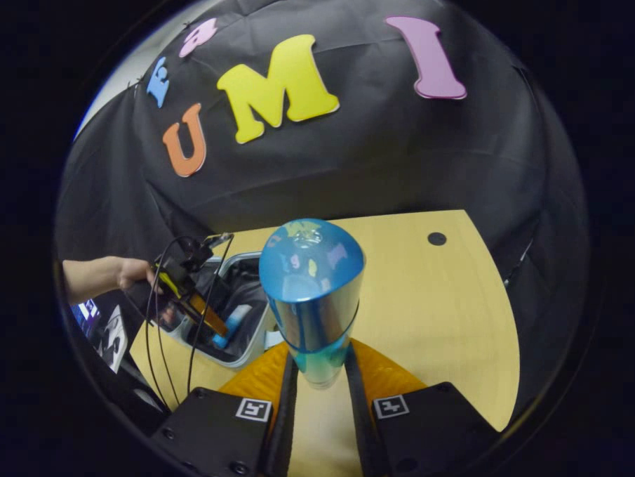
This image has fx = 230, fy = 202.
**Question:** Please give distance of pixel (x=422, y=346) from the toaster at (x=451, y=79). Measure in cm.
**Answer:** I can't answer that: there isn't a toaster in the photo.

